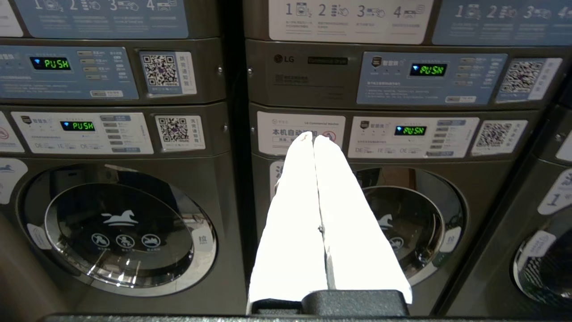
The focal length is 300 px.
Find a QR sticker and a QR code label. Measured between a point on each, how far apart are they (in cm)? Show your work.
QR sticker: at (159, 64), depth ≈ 57.6 cm
QR code label: at (179, 128), depth ≈ 65.7 cm
Gap in the image plane ≈ 11.6 cm
Depth gap = 65.7 - 57.6 = 8.1 cm
Straight-line distance = √(gap in the image plane² + depth gap²) = √(11.6² + 8.1²) = 14.1 cm
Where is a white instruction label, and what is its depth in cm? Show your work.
Position in the image: (370, 21)
Edge pixels: (269, 22), (427, 22)
Size in the image = 427 - 269 = 158 px
Actual size ≈ 28.4 cm
Depth = focal length · actual size / size in the image = 300 · 28.4 / 158 = 53.9 cm
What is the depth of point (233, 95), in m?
0.670
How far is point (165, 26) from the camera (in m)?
0.536
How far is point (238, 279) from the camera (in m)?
1.003
